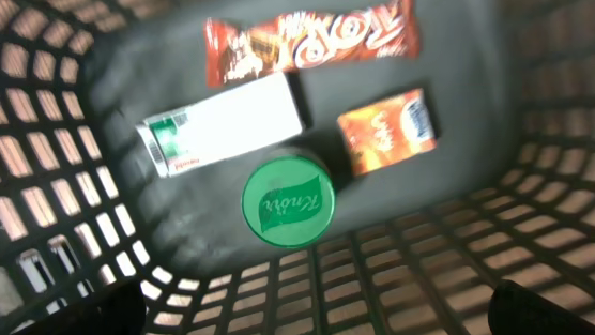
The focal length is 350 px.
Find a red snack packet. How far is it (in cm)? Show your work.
Position in the image: (308, 37)
Edge pixels: (207, 52), (415, 22)
Size in the image = sqrt((415 - 207)^2 + (52 - 22)^2) = 210 px
True size: about 17.4 cm
Distance = focal length * true size / size in the image = 350 * 17.4 / 210 = 29.0 cm
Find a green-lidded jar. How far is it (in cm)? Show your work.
Position in the image: (289, 195)
Edge pixels: (242, 198), (334, 198)
Size in the image = 334 - 242 = 92 px
True size: about 6.3 cm
Distance = focal length * true size / size in the image = 350 * 6.3 / 92 = 24.0 cm
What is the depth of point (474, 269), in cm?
22.0
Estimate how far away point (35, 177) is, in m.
0.23
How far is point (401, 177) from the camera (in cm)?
31.9
